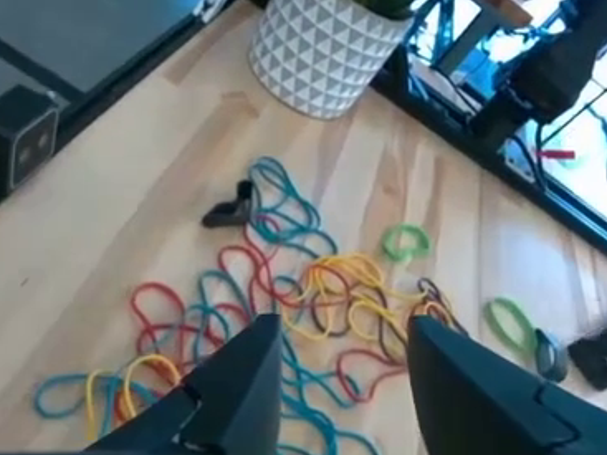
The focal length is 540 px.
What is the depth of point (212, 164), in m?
0.440
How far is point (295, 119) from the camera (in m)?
0.544
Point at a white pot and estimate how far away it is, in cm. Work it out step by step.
Position in the image: (326, 42)
Endpoints: (266, 10), (372, 77)
Span in the image = √((372 − 266)² + (77 − 10)²) = 125 px
True span ≈ 12.2 cm
Depth = focal length × true span / span in the image = 540 × 12.2 / 125 = 52.7 cm
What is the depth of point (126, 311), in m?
0.322
